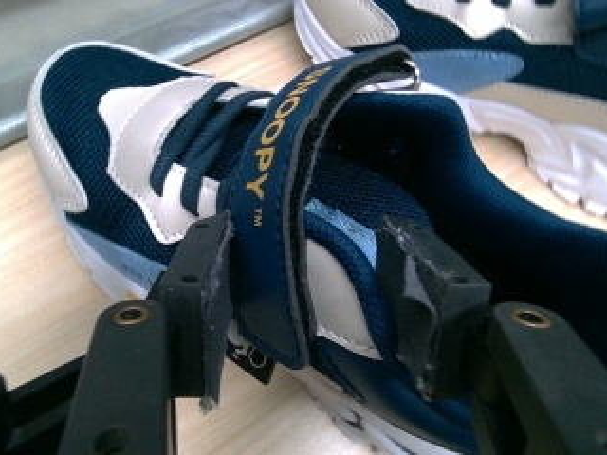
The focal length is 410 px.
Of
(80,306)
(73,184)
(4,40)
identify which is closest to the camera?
(73,184)

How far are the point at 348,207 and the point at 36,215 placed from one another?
0.134 metres

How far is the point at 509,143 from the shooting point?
224mm

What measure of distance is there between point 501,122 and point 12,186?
224mm

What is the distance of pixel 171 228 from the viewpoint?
4.56 inches

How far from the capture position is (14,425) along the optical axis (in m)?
0.057

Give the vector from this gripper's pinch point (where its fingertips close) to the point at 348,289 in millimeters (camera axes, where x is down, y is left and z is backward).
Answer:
(8, -9, 17)

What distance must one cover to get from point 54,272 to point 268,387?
97 millimetres

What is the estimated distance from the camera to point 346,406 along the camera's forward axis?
134 millimetres

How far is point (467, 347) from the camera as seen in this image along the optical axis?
0.256 ft

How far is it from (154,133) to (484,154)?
165 millimetres

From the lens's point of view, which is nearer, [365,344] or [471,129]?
[365,344]

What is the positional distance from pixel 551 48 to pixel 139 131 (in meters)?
0.155

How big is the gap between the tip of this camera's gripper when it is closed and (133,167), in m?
0.066

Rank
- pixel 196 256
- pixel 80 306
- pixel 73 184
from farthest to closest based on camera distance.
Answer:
pixel 80 306 > pixel 73 184 > pixel 196 256

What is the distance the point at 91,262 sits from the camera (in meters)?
0.143

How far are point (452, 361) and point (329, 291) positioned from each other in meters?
0.030

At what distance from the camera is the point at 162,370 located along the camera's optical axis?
55mm

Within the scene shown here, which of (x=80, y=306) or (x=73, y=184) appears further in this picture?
(x=80, y=306)

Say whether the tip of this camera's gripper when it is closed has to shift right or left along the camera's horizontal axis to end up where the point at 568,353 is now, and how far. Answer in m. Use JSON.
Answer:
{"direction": "right", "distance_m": 0.038}

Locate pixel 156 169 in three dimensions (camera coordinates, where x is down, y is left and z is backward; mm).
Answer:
(-19, 48, -131)

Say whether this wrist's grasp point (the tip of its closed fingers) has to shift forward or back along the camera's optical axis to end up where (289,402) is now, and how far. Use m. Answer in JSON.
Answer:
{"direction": "forward", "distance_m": 0.043}

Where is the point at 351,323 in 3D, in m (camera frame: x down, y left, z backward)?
(0.022, -0.011, -0.096)

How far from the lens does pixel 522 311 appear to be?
72 millimetres

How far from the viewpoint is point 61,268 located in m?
0.157

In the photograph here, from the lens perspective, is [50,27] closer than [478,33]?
No

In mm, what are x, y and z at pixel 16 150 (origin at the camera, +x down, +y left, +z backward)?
(-34, 127, -170)
